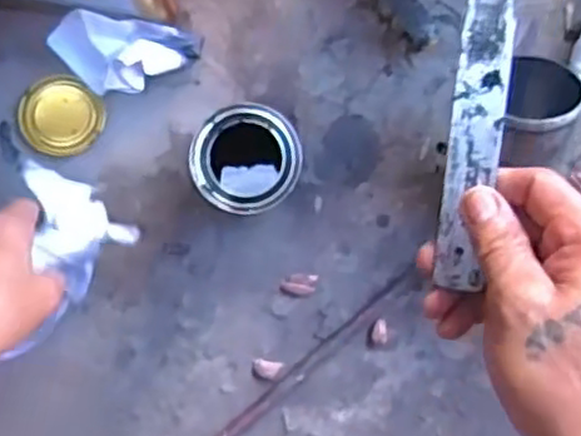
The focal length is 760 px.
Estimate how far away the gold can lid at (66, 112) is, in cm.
61.6
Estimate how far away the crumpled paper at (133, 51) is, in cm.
60.3
